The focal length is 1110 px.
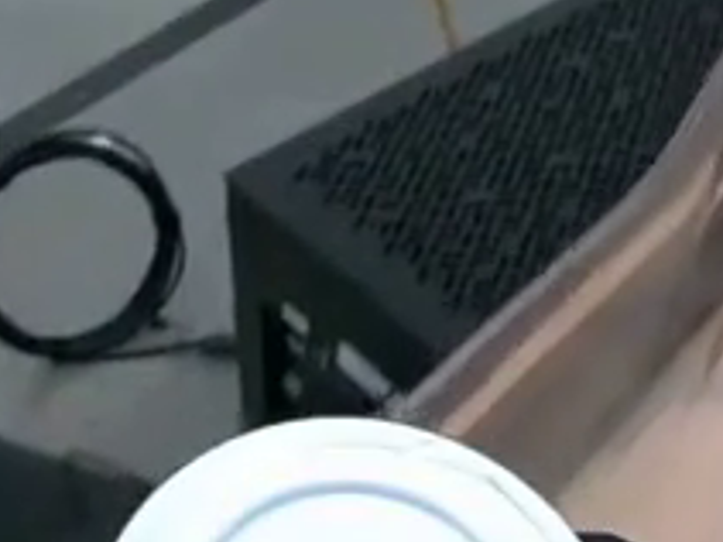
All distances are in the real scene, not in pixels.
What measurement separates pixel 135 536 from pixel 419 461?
0.087 feet

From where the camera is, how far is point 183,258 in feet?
4.545

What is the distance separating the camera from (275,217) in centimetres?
73.5

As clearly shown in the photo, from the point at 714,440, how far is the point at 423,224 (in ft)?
1.480

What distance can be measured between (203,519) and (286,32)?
179.3cm

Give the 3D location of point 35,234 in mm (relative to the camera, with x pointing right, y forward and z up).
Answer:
(-442, 1471, 48)

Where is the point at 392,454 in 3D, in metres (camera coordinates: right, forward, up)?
(0.003, 0.101, -0.017)

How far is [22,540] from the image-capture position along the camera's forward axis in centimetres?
62.6

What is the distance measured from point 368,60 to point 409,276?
3.750ft

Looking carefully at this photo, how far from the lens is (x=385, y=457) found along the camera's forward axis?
0.331 ft

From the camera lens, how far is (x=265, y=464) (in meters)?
0.100

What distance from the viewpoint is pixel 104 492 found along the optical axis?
65.2 cm

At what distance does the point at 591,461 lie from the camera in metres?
0.277

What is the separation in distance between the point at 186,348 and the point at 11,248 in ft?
0.954

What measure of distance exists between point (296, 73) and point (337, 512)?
1.704 metres

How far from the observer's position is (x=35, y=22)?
1847 mm

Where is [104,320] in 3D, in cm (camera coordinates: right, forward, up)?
(-32.8, 138.0, -6.3)

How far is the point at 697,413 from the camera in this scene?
0.949 ft
